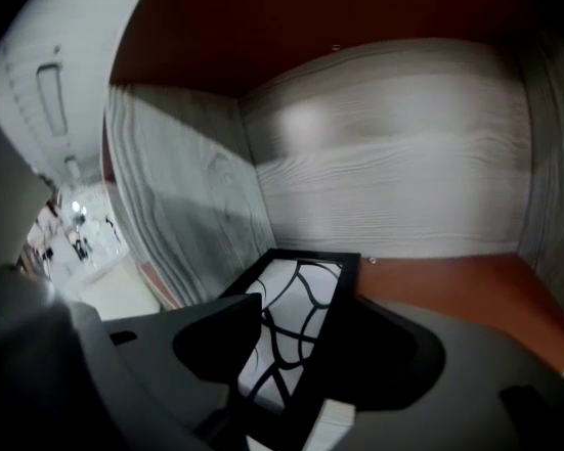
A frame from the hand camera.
[request] What is the distance between the spot at (399, 128) and the spot at (378, 223), measured point to point (cm)? Tell me briefly.
[reply] The straight-line distance between the spot at (399, 128) and the spot at (378, 223) is 8.5 centimetres.
[request] How far does the spot at (399, 128) lie from the point of view of this shot (cm)? Tell me briefly.
[reply] The camera sees the spot at (399, 128) at a depth of 8.7 centimetres.
[request] Could you tell me how far apart the spot at (389, 252) and the spot at (229, 113) really are (cm)? Tell me briefly.
[reply] The spot at (389, 252) and the spot at (229, 113) are 21.9 centimetres apart.
[request] In this picture, how far from the camera is the spot at (229, 113) (cm)? Tell me briefly.
[reply] The spot at (229, 113) is at a depth of 13.9 centimetres.
[request] Is the separation between the spot at (204, 194) and the camera under 7 centimetres? Reply YES or NO.
[reply] NO
[request] Say the depth of the spot at (220, 268). (Unit: cm) Tell me briefly.
[reply] The distance from the camera to the spot at (220, 268) is 13.2 centimetres.
